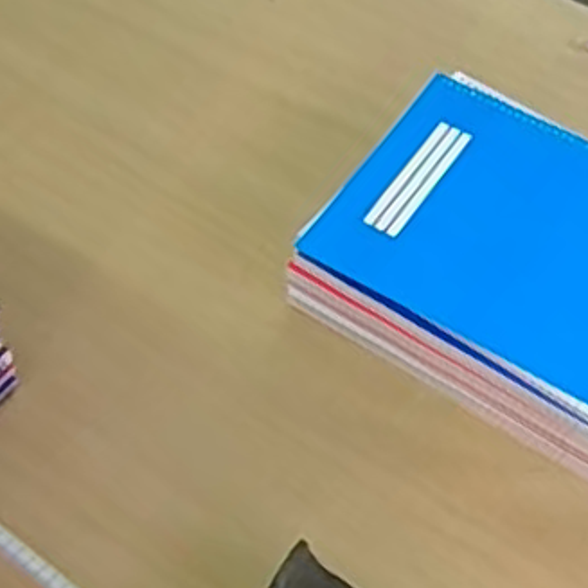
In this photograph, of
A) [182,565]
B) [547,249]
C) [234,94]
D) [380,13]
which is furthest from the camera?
[380,13]

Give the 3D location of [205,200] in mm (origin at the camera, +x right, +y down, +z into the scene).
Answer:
(-70, -74, 812)

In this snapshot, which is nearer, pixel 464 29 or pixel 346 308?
pixel 346 308

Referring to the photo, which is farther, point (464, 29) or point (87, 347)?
point (464, 29)

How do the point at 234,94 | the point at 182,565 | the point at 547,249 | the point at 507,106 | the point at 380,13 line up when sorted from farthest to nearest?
the point at 380,13 > the point at 234,94 > the point at 507,106 > the point at 547,249 > the point at 182,565

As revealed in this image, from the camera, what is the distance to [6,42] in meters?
0.904

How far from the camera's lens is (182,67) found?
0.883 meters

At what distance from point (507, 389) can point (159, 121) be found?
1.240ft

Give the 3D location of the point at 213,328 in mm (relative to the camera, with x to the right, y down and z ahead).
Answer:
(-59, 25, 747)

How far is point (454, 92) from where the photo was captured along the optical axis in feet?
2.561

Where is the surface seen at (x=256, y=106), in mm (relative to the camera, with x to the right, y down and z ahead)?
(-31, -156, 855)

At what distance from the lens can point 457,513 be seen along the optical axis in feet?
2.121

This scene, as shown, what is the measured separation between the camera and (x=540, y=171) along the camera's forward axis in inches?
29.42

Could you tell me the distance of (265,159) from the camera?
823 mm

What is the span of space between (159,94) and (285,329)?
25.4 cm

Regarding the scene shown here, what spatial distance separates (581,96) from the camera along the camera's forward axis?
889mm

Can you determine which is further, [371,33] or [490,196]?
[371,33]

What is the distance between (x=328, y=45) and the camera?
0.924 m

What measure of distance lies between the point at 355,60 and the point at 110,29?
0.218 meters

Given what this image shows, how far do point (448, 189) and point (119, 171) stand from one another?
27.2 cm

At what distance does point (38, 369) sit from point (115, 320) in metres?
0.066

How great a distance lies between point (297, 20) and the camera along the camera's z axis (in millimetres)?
939

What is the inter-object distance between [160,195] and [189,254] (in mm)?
62
